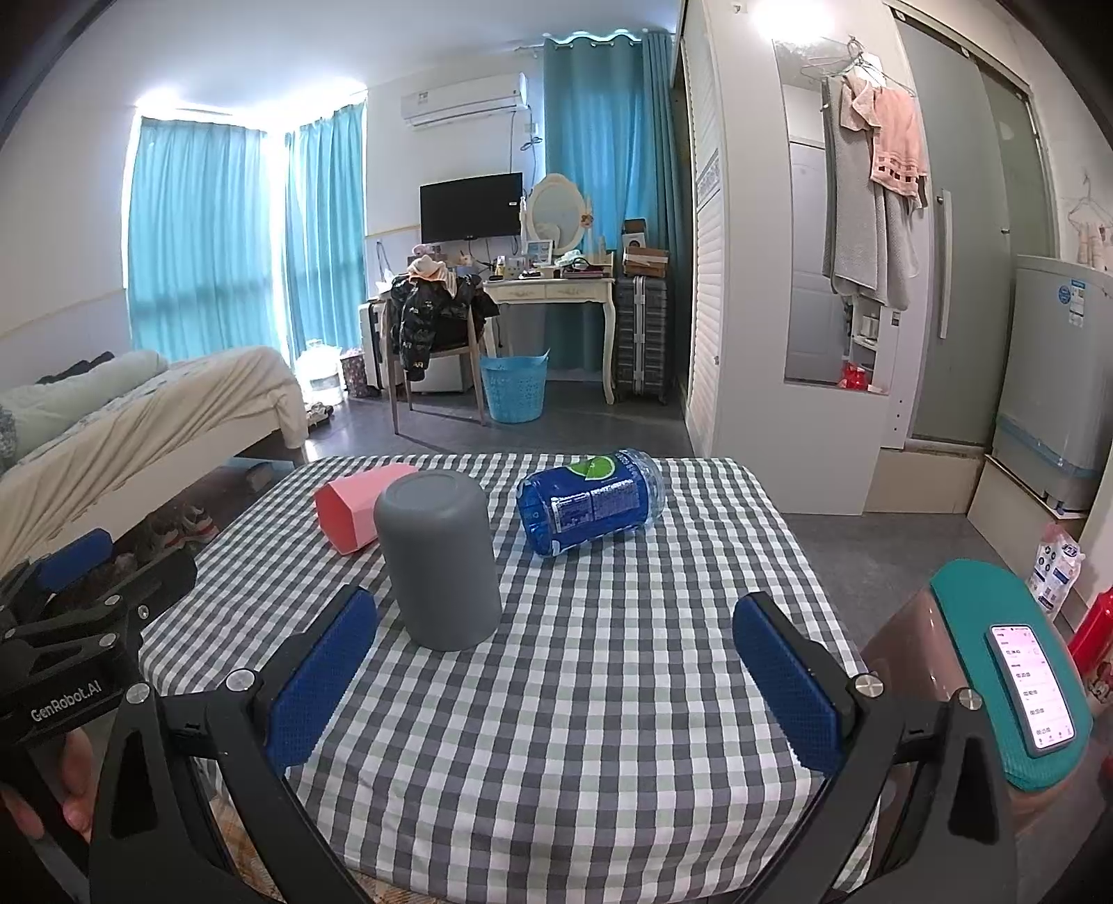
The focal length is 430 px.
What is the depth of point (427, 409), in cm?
241.5
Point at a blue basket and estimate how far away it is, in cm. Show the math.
Position in the image: (512, 381)
Edges: (484, 390), (544, 386)
Span in the image = sqrt((544 - 484)**2 + (390 - 386)**2) = 60 px
Physical span ~ 30.0 cm
Depth = focal length * physical span / span in the image = 430 * 30.0 / 60 = 215.0 cm
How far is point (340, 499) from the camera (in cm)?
32.2
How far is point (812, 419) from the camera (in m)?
1.143
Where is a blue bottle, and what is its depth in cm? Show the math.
Position in the image: (585, 500)
Edges: (522, 521), (662, 476)
Span in the image = sqrt((662 - 522)**2 + (521 - 476)**2) = 147 px
Physical span ~ 12.1 cm
Depth = focal length * physical span / span in the image = 430 * 12.1 / 147 = 35.4 cm
